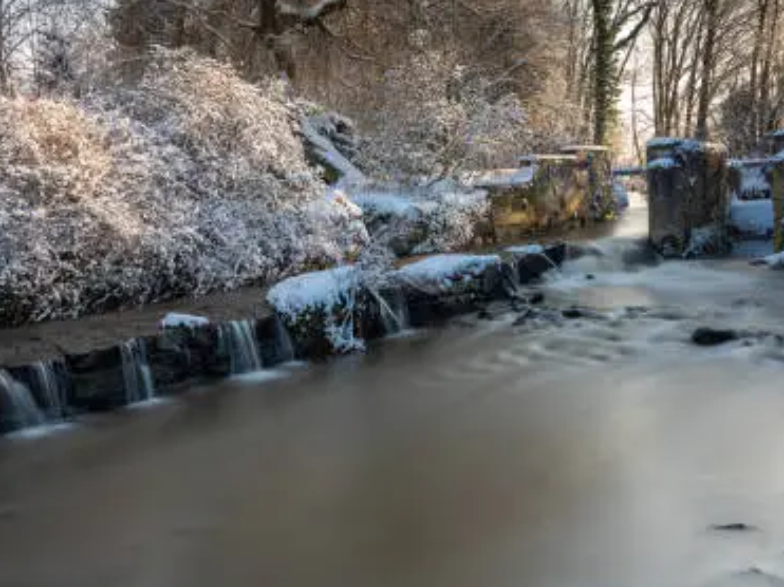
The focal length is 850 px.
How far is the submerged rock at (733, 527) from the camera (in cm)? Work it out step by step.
Endpoints: (710, 527), (755, 527)
Real span ≈ 24.7 cm
Span in pixels = 755 − 710 = 45 px
Distance = focal length × real span / span in pixels = 850 × 24.7 / 45 = 466.6 cm
